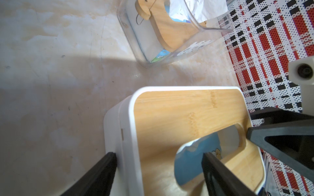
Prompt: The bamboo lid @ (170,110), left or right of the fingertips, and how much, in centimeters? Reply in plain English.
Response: For the fingers to line up with the bamboo lid @ (170,110), the hand should shift 0.9 cm right.

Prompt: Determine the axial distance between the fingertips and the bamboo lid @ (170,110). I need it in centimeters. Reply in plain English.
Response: The bamboo lid @ (170,110) lies ahead of the gripper tips, along the gripper axis, by 1.3 cm.

